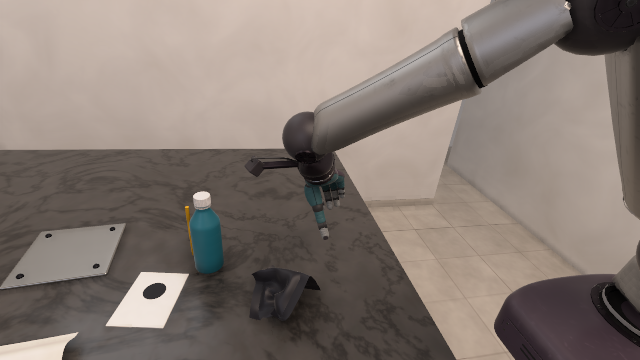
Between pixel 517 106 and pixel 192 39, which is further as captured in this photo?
pixel 517 106

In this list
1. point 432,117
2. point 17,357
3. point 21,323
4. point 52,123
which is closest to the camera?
point 17,357

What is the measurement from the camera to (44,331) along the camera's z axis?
0.531 metres

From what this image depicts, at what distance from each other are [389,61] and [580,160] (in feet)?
4.267

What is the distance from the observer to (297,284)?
58.5 cm

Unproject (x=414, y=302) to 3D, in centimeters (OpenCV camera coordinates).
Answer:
(19.6, 25.4, 64.5)

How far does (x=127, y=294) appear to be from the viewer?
1.988ft

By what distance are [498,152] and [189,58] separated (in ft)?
7.680

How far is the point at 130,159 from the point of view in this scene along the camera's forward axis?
3.675 feet

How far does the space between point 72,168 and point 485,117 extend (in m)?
2.792

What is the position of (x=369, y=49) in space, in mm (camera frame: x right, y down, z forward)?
(290, -765, 1823)

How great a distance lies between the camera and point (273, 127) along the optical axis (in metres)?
1.936

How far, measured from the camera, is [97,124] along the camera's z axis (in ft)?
5.692

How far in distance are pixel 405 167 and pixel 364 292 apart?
67.96 inches

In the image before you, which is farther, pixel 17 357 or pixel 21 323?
pixel 21 323

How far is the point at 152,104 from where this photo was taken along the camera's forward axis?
1.740 metres

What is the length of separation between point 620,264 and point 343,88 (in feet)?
5.952

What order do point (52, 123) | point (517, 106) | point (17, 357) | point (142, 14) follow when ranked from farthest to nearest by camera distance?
point (517, 106), point (52, 123), point (142, 14), point (17, 357)

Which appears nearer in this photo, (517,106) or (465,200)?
(517,106)

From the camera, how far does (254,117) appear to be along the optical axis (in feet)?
6.180

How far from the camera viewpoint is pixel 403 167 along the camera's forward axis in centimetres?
226.5

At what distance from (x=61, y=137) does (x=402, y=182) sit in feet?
7.074

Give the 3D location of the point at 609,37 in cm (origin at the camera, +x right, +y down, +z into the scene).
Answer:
(23.5, -11.6, 25.3)
